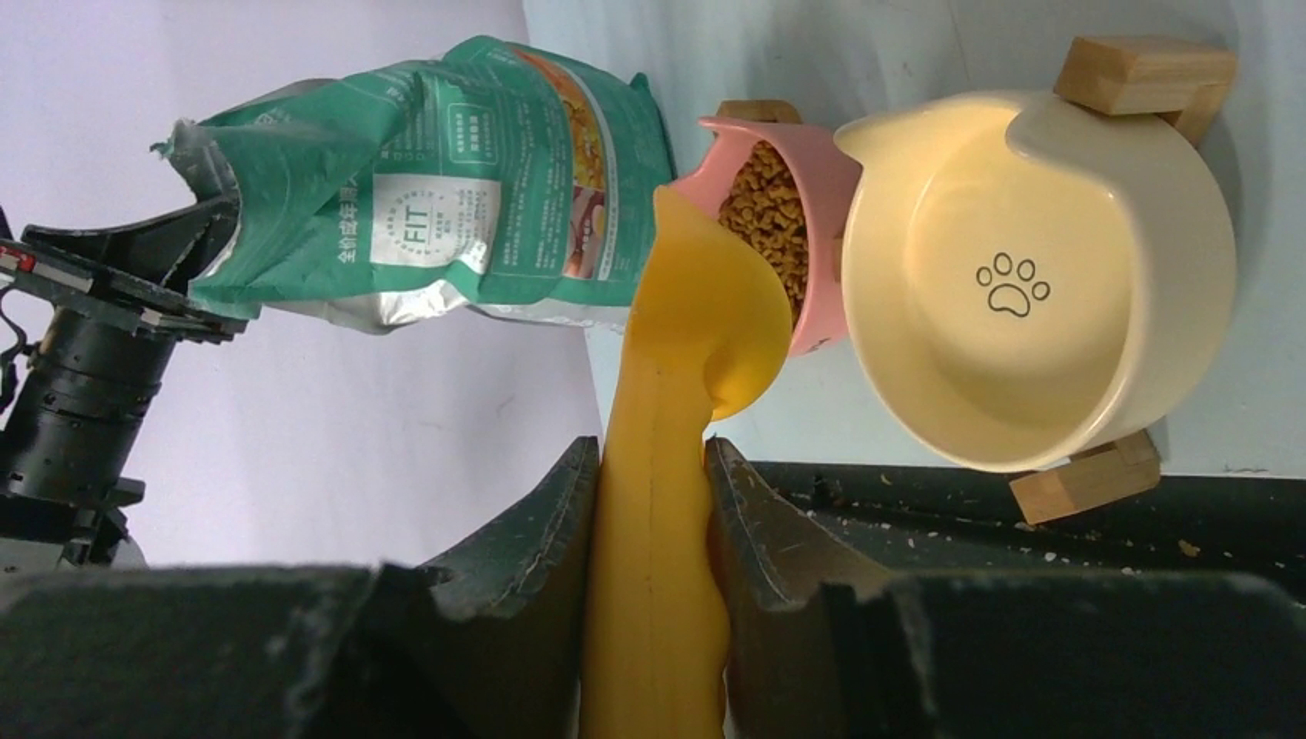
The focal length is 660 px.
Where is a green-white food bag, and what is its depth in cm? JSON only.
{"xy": [447, 180], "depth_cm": 35.1}
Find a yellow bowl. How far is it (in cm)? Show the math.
Position in the image: (1040, 270)
Edge pixels: (844, 288), (1234, 271)
Size in the image = √((1234 - 844)² + (288 - 271)²) = 390 px
Physical size ≈ 12.8 cm
Distance from the camera = focal length · physical size / size in the image = 660 · 12.8 / 390 = 21.7 cm
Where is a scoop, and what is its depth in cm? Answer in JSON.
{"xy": [704, 347], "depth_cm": 16.4}
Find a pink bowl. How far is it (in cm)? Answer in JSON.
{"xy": [827, 173], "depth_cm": 30.5}
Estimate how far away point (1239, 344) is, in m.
0.196
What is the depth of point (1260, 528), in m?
0.201
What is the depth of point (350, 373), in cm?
85.2
